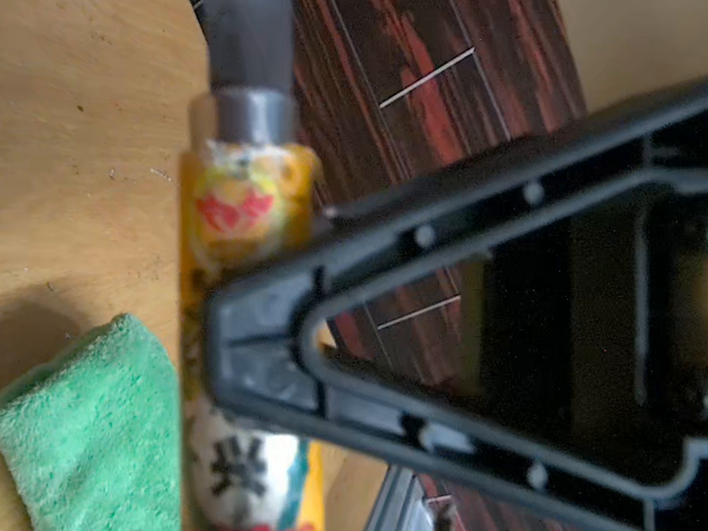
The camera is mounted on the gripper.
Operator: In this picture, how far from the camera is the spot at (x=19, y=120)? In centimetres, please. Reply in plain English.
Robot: Seen from the camera, the spot at (x=19, y=120) lies at a depth of 29.8 cm.
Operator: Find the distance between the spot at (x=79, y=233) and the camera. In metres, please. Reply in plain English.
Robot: The distance from the camera to the spot at (x=79, y=233) is 0.311 m.
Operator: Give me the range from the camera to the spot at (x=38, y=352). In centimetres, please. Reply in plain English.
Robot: From where the picture was taken, the spot at (x=38, y=352) is about 25.6 cm away.
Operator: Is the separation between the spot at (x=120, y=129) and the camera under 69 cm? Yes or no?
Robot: yes
